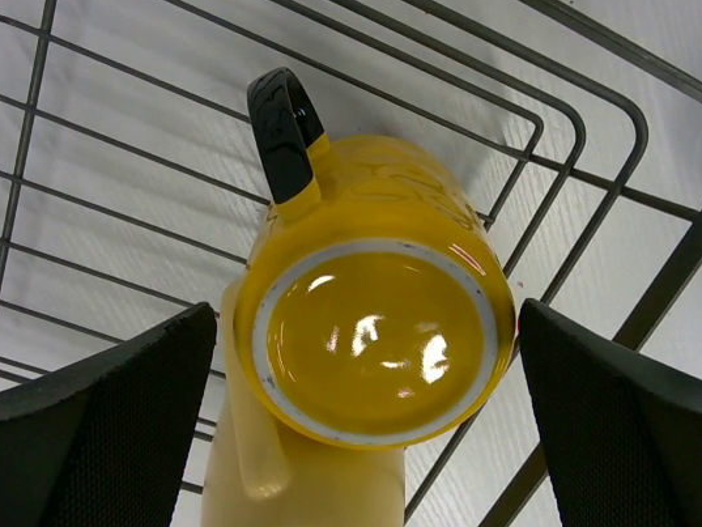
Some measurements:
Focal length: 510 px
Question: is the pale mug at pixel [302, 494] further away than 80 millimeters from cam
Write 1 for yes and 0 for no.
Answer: 1

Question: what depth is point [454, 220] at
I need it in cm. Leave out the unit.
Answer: 13.6

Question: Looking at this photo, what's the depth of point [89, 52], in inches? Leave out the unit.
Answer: 8.2

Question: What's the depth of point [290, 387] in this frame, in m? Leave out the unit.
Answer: 0.151

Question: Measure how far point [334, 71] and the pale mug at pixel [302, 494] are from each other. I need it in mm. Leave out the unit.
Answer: 161

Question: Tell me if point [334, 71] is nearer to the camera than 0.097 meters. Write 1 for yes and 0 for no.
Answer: 0

